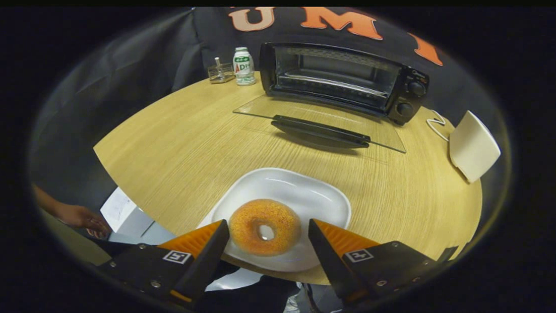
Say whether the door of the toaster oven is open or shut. The toaster oven door is open.
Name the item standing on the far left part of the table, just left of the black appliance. A white and green bottle
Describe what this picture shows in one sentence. A gripper with orange and black fingers is positioned around a bagel or donut on a white plate, with an open black toaster oven behind it on a wooden table.
The spot at pixel column 213, row 135 vs the spot at pixel column 342, row 213, which is nearer the lens? The nearer one is the spot at pixel column 342, row 213.
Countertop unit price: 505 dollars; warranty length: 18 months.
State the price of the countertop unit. The countertop unit costs 505 dollars.
distance from camera to the spot at pixel column 305, row 122, in mm? The camera is 236 millimeters from the spot at pixel column 305, row 122.
How far does the spot at pixel column 310, row 77 lie from the point of view of this shot, in mm? Roughly 335 millimeters from the viewpoint.
Figure out whether the spot at pixel column 354, row 102 or the glossy plate at column 305, row 191 is nearer the camera. That's the glossy plate at column 305, row 191.
